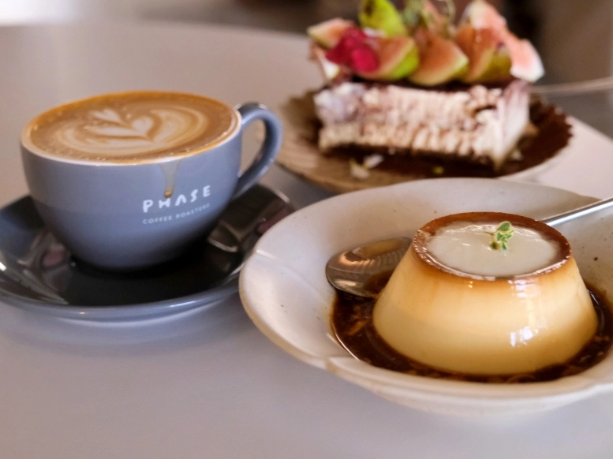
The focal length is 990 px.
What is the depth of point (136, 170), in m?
0.426
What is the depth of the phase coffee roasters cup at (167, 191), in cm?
45.6
